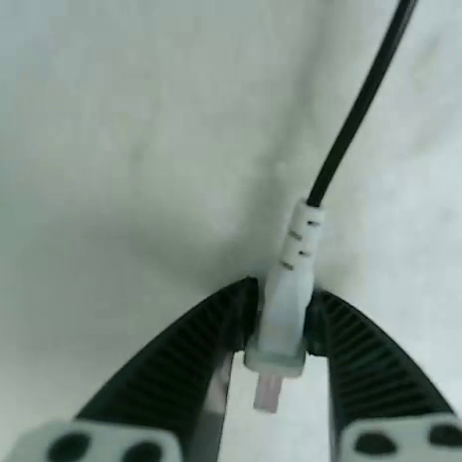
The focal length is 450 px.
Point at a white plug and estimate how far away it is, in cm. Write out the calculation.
Position in the image: (277, 348)
Edges: (260, 408), (318, 208)
Apparent span = sqrt((318 - 260)**2 + (408 - 208)**2) = 208 px
Physical span ~ 5.9 cm
Depth = focal length * physical span / apparent span = 450 * 5.9 / 208 = 12.8 cm
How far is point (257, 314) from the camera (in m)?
0.134
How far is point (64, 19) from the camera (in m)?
0.113
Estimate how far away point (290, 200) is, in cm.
13.0
